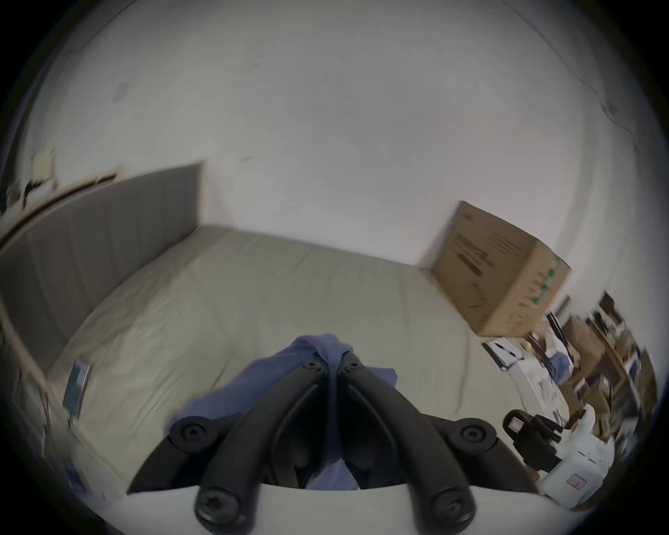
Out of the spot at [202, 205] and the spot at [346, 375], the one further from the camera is the spot at [202, 205].
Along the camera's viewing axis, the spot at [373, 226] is 109.2 cm out.
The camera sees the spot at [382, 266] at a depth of 107.5 cm.
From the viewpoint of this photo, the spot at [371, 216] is 106.3 cm away.
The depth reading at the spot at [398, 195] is 100.5 cm.
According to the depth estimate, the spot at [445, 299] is 92.3 cm from the camera.
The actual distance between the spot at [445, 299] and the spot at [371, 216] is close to 59.9 cm.
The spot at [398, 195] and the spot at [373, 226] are 23.0 cm apart.
